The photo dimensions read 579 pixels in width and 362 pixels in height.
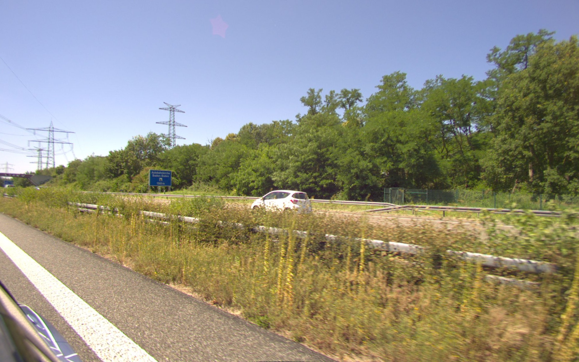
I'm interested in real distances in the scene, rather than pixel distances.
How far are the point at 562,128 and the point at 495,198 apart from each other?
1267 cm

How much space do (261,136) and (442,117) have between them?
43.9 metres

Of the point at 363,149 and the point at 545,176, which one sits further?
the point at 363,149

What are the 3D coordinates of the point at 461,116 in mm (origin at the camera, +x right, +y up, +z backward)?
(26009, 9081, -44364)

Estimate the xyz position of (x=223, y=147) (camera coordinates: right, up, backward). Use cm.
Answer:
(-1252, 640, -6093)

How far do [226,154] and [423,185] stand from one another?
30872 mm

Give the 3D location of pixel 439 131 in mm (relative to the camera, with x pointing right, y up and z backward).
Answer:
(26107, 7942, -50794)

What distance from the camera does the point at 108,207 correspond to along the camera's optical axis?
9.59 meters

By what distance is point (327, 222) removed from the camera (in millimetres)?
14750

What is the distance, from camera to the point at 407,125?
3554 cm

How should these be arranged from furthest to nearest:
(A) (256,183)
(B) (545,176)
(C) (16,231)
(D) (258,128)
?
1. (D) (258,128)
2. (A) (256,183)
3. (B) (545,176)
4. (C) (16,231)

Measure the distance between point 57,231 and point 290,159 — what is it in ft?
97.3

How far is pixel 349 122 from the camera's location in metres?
52.6

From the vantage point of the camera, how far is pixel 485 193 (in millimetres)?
36505

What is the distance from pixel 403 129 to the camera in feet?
108

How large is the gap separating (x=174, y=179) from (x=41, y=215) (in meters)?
52.2

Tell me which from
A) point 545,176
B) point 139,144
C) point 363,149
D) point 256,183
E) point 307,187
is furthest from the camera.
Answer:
point 139,144

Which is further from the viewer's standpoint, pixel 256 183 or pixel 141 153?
pixel 141 153

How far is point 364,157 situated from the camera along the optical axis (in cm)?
3395

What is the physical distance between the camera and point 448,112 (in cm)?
4530

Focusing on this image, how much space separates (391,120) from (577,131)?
53.1 ft

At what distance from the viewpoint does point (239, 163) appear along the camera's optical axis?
5121cm

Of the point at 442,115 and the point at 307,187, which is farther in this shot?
the point at 442,115
